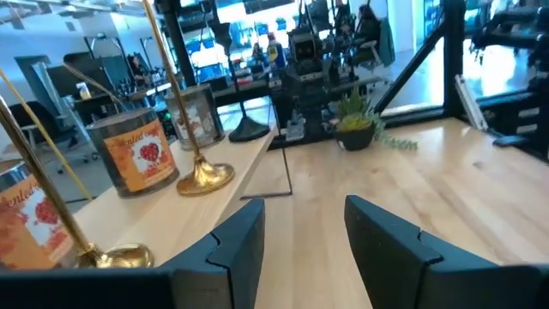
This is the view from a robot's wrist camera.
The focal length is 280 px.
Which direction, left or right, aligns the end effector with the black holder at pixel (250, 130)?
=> left
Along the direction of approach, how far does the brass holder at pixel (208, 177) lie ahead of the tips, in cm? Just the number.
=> 17.7
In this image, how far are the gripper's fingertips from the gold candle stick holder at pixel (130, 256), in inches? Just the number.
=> 6.4
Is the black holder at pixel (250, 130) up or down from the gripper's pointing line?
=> down
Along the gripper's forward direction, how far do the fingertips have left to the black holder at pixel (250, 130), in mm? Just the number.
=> 328
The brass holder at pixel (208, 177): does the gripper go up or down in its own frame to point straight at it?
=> down
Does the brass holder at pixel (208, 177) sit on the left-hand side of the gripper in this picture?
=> Yep.
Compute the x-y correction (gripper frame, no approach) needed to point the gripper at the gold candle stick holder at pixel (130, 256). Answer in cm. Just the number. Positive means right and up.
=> -11.9, -8.3
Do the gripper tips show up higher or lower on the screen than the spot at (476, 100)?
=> Lower.
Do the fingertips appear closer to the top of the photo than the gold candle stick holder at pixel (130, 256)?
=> Yep.
